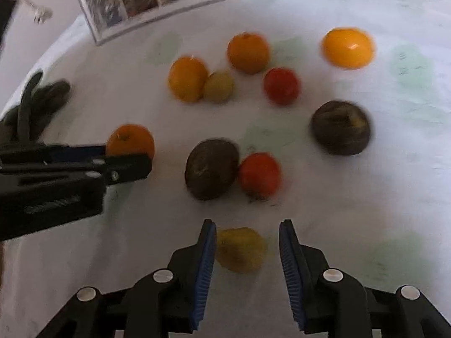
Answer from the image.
1. Loading items starting from the right side of the image, is the orange fruit at (347, 48) loaded after or before the yellow-green fruit at (242, 248)?
before
2. If a flashlight at the orange fruit at (347, 48) were aimed straight at the brown fruit at (211, 167), which way across the photo would its beam point, left or right?
left
